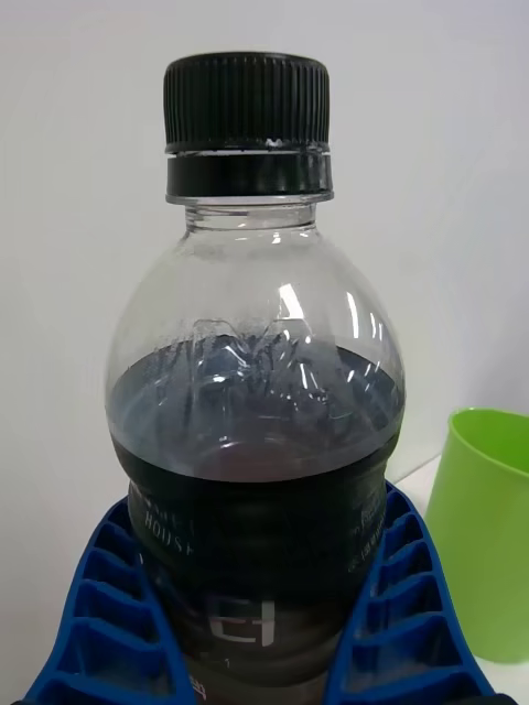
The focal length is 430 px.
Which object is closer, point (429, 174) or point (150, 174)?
point (150, 174)

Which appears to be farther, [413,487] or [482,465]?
[413,487]

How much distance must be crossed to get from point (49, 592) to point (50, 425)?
0.474 feet

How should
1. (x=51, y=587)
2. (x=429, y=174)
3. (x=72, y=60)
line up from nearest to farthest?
(x=72, y=60) → (x=51, y=587) → (x=429, y=174)

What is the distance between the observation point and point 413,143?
445 mm

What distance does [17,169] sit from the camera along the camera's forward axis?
235mm

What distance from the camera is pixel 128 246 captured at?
289 mm

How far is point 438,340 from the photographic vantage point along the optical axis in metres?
0.611

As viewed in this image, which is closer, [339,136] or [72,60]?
[72,60]

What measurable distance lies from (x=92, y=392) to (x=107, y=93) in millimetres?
191

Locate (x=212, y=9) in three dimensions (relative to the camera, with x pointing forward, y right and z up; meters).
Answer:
(0.275, -0.033, 0.222)

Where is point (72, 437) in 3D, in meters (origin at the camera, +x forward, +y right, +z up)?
(0.307, -0.136, -0.059)

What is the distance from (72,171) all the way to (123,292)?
0.264 feet

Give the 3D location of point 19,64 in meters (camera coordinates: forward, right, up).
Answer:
(0.221, -0.126, 0.150)

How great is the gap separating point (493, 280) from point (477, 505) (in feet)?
1.249

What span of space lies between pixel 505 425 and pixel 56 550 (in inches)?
19.50

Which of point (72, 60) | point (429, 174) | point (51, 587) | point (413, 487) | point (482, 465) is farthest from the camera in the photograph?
point (413, 487)

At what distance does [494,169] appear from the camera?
0.559 meters

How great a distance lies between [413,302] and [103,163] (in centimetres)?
40.1

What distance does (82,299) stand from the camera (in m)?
0.281

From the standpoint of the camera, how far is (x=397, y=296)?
51.3 centimetres

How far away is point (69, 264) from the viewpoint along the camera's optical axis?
26.9cm

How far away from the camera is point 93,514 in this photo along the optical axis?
338 mm
